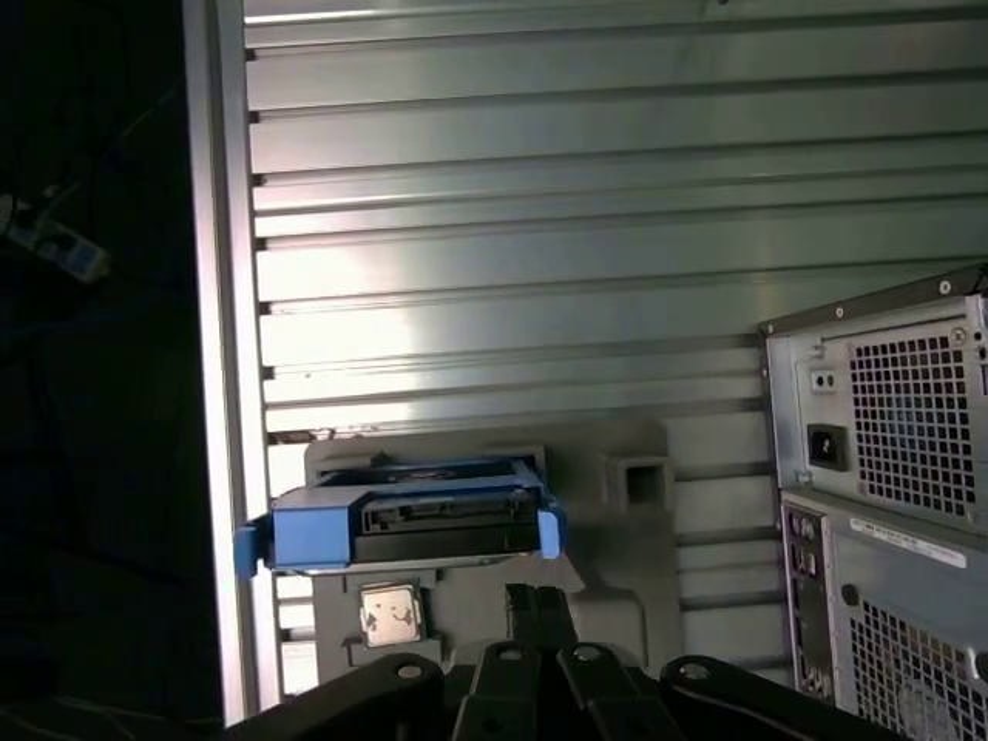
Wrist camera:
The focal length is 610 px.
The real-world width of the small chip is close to 3 centimeters.
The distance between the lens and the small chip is 35 centimeters.
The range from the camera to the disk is 22 centimeters.
